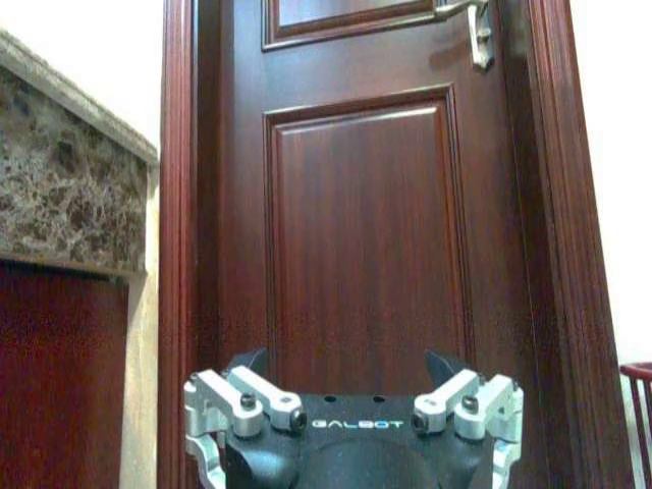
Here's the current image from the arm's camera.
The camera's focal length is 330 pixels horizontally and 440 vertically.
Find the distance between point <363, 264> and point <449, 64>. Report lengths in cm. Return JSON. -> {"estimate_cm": 41.5}
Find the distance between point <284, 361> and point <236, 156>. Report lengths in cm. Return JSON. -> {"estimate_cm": 40.2}
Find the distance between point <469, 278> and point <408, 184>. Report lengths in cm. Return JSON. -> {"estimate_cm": 20.9}
